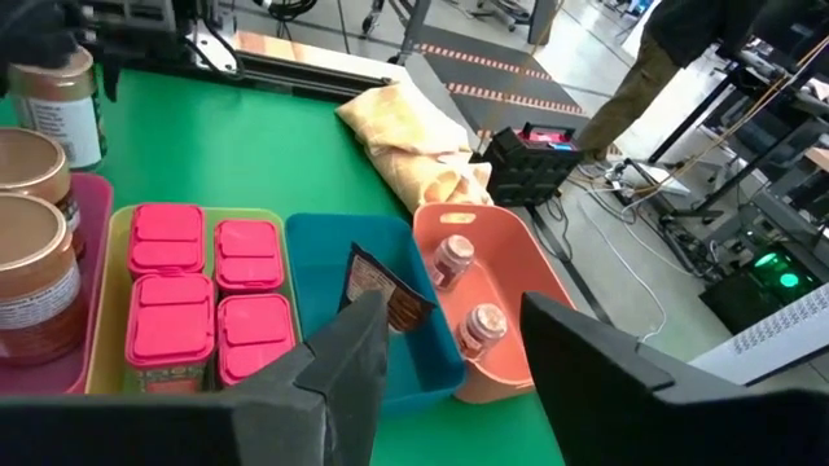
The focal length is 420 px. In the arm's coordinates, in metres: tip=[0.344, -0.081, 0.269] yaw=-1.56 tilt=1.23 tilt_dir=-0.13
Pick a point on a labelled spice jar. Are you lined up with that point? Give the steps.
Labelled spice jar: pixel (42, 297)
Spot straight below the gripper: below the image
Error right in the image ~ -0.179 m
Error up in the image ~ 0.090 m
Image right, in the arm's axes = (cos(yaw), sin(yaw)) = (cos(-1.56), sin(-1.56)) = (0.011, -1.000)
Image up, in the arm's axes = (-sin(yaw), cos(yaw)) = (1.000, 0.011)
Move = error right * image right + error up * image up = -0.179 * (0.011, -1.000) + 0.090 * (1.000, 0.011) = (0.088, 0.180) m
New position = tip + move = (0.344, -0.081) + (0.088, 0.180) = (0.432, 0.099) m
Length of the move = sqrt(0.088**2 + 0.180**2) = 0.200 m
Lined up (within 0.02 m)? 0.200 >= 0.02, so no
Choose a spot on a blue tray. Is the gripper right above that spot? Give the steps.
Blue tray: pixel (428, 369)
Spot straight below the gripper: below the image
Error right in the image ~ 0.095 m
Error up in the image ~ 0.137 m
Image right, in the arm's axes = (cos(yaw), sin(yaw)) = (cos(-1.56), sin(-1.56)) = (0.011, -1.000)
Image up, in the arm's axes = (-sin(yaw), cos(yaw)) = (1.000, 0.011)
Move = error right * image right + error up * image up = 0.095 * (0.011, -1.000) + 0.137 * (1.000, 0.011) = (0.138, -0.093) m
New position = tip + move = (0.344, -0.081) + (0.138, -0.093) = (0.482, -0.174) m
Length of the move = sqrt(0.138**2 + (-0.093)**2) = 0.166 m
Lined up (within 0.02 m)? 0.166 >= 0.02, so no
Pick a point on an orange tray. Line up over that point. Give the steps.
Orange tray: pixel (511, 271)
Spot straight below the gripper: below the image
Error right in the image ~ 0.193 m
Error up in the image ~ 0.273 m
Image right, in the arm's axes = (cos(yaw), sin(yaw)) = (cos(-1.56), sin(-1.56)) = (0.011, -1.000)
Image up, in the arm's axes = (-sin(yaw), cos(yaw)) = (1.000, 0.011)
Move = error right * image right + error up * image up = 0.193 * (0.011, -1.000) + 0.273 * (1.000, 0.011) = (0.275, -0.190) m
New position = tip + move = (0.344, -0.081) + (0.275, -0.190) = (0.619, -0.271) m
Length of the move = sqrt(0.275**2 + (-0.190)**2) = 0.334 m
Lined up already (within 0.02 m)? 0.334 >= 0.02, so no
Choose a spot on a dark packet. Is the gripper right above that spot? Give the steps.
Dark packet: pixel (409, 308)
Spot straight below the gripper: below the image
Error right in the image ~ 0.048 m
Error up in the image ~ 0.138 m
Image right, in the arm's axes = (cos(yaw), sin(yaw)) = (cos(-1.56), sin(-1.56)) = (0.011, -1.000)
Image up, in the arm's axes = (-sin(yaw), cos(yaw)) = (1.000, 0.011)
Move = error right * image right + error up * image up = 0.048 * (0.011, -1.000) + 0.138 * (1.000, 0.011) = (0.139, -0.046) m
New position = tip + move = (0.344, -0.081) + (0.139, -0.046) = (0.483, -0.127) m
Length of the move = sqrt(0.139**2 + (-0.046)**2) = 0.146 m
Lined up (within 0.02 m)? 0.146 >= 0.02, so no
